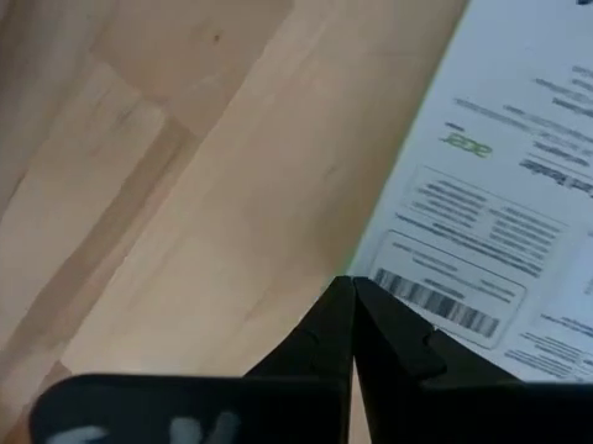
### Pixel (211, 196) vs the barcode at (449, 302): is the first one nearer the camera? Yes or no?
No

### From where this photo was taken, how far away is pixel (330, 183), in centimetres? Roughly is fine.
12 cm

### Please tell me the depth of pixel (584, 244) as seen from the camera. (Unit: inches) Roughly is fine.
4 in

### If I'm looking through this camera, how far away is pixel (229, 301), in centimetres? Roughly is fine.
13 cm

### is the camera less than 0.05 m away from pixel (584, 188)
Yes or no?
No

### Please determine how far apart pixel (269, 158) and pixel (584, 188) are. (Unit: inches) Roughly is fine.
3 in

